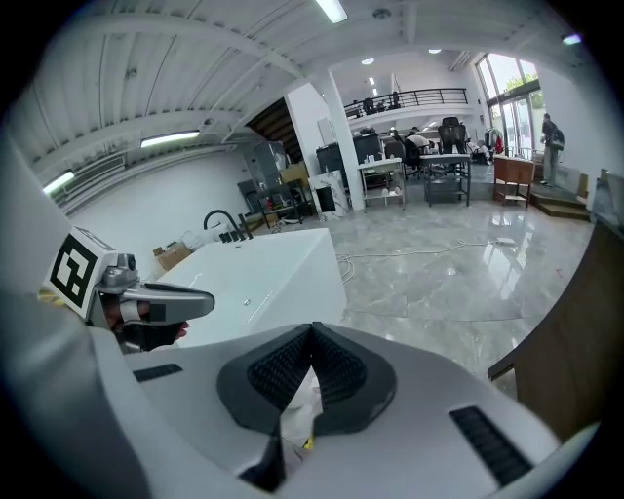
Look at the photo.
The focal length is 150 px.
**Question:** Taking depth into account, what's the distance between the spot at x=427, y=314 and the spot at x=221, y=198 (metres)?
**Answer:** 4.96m

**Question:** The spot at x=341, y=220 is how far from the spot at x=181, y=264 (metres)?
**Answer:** 2.22m

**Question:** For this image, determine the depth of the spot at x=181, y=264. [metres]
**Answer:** 1.17m

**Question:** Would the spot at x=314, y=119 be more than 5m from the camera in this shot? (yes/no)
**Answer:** No

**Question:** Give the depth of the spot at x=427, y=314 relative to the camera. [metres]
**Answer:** 0.68m

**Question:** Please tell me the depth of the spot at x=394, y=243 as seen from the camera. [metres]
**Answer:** 1.38m

